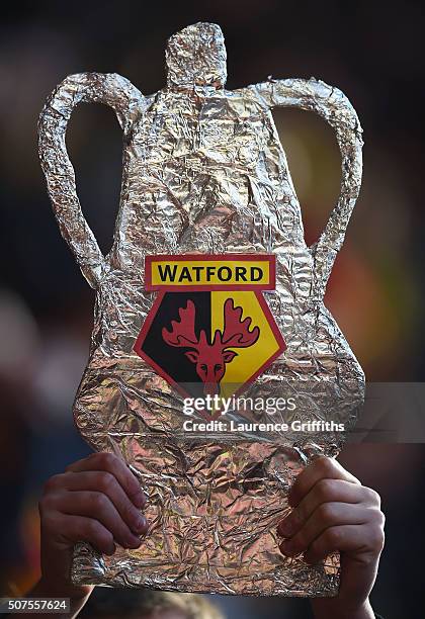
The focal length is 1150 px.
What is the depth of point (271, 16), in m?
0.949
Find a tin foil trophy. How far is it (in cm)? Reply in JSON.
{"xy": [209, 319], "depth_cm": 91.3}
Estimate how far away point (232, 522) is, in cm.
90.0
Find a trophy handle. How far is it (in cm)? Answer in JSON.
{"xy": [348, 151], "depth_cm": 91.9}
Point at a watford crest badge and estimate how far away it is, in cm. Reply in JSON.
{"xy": [209, 321], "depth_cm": 91.3}
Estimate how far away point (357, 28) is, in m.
0.946
